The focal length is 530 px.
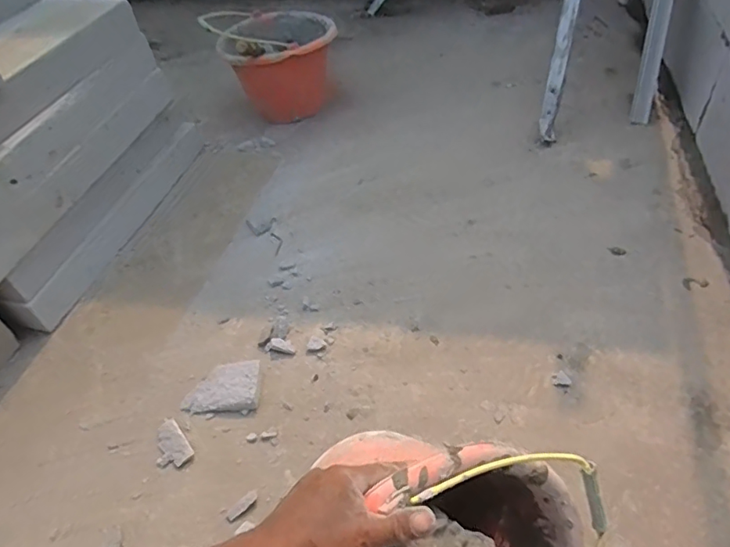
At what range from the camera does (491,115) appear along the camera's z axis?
133.5cm

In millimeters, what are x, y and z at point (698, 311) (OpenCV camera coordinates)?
(539, 61, 862)

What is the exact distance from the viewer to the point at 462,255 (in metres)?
1.007

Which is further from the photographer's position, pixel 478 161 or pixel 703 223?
pixel 478 161

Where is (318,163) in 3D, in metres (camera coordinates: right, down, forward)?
(-0.113, -0.264, 1.280)

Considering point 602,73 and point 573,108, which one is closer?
point 573,108

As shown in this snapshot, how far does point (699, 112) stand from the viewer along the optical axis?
114.0 cm

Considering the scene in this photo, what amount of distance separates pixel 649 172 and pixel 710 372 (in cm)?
49.0

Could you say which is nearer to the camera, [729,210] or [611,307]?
[611,307]

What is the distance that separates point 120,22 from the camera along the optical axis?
1.081m

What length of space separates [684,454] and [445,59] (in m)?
1.282

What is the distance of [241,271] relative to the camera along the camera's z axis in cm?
104.4

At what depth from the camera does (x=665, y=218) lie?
1.013 m

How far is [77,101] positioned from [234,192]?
1.156ft

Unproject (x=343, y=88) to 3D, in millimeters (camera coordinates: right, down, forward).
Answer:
(-61, -514, 1492)

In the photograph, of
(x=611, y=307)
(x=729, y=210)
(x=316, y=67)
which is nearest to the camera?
(x=611, y=307)

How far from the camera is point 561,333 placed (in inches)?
33.93

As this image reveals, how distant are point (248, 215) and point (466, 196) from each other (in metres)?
0.469

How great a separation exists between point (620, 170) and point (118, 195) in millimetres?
1055

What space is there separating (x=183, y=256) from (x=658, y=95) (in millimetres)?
1159

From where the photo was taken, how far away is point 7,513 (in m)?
0.754

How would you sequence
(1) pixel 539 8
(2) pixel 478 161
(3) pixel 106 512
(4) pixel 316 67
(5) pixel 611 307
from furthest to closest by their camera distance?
(1) pixel 539 8, (4) pixel 316 67, (2) pixel 478 161, (5) pixel 611 307, (3) pixel 106 512

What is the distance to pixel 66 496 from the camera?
0.763 m
